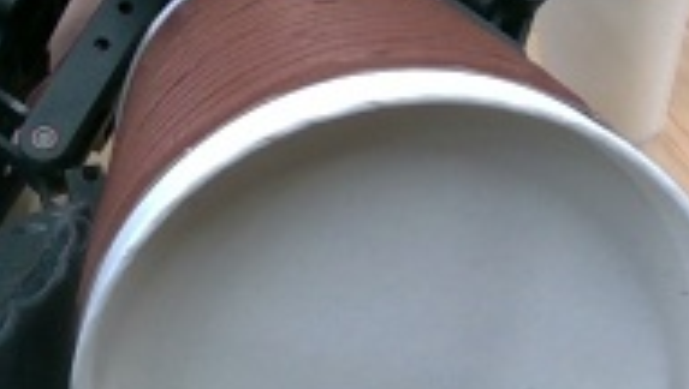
Is the cup @ (402, 322) less than 10 centimetres away from where the picture was taken? -> yep
Work out how far the point at (477, 347) is from the camera's viewpoint. Round it. Write numbers in words. -> eight centimetres
Could you estimate how far the point at (636, 5) is from the camera? Round it. Write numbers in words. -> thirty-three centimetres
Camera-to-point at (174, 300) range? Round it. Write numbers in words. -> seven centimetres
Depth estimate for the point at (373, 347), please. Round it. Write numbers in words. -> seven centimetres
Please compute the straight-line distance between the point at (636, 5) and the cup @ (402, 322). Round it. Write numbers in words. -> thirty centimetres
Quick one: depth of the point at (290, 52)? Round it. Write numbers in words. -> eight centimetres
How far apart are the point at (477, 189) and the point at (174, 300) in real space, point to point? Round it. Write numbers in words. -> three centimetres
